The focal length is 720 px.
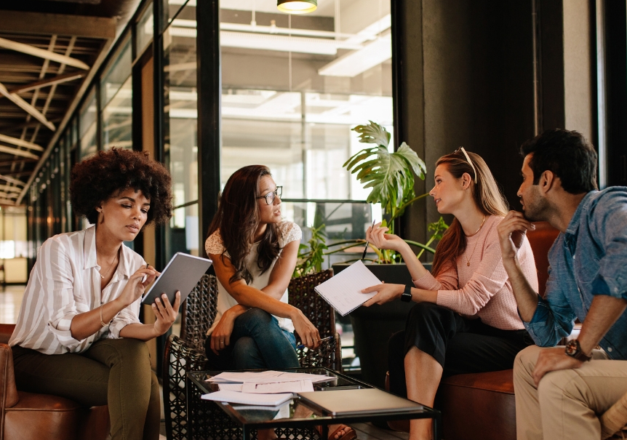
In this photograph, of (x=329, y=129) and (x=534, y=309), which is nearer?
(x=534, y=309)

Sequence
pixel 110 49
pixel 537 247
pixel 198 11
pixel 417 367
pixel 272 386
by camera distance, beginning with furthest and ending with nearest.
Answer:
pixel 110 49, pixel 198 11, pixel 537 247, pixel 417 367, pixel 272 386

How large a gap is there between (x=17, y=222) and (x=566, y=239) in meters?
33.0

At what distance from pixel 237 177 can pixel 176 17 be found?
2.31m

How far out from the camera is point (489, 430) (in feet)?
7.51

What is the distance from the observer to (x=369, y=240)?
275cm

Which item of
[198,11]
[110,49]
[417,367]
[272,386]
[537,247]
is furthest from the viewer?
[110,49]

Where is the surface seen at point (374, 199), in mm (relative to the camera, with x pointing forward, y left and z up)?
(3791, -319, 106)

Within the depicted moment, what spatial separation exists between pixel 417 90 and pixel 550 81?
0.85 metres

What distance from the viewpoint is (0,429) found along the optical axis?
6.50 ft

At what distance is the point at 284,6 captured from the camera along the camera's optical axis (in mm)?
3817

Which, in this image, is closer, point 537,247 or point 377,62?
point 537,247

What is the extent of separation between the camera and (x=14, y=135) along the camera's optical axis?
13757 millimetres

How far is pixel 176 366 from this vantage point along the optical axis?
2.72m

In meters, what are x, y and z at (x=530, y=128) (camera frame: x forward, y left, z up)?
(3.82, -1.14, 0.48)

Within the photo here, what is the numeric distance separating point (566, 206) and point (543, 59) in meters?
1.88

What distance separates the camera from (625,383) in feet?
5.86

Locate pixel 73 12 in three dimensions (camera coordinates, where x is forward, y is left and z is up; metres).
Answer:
(6.60, 2.21, 1.92)

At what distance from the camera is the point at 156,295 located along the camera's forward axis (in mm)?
2213

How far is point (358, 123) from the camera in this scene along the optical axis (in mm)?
4536

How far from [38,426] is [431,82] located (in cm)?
298

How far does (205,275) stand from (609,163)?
2.01 meters
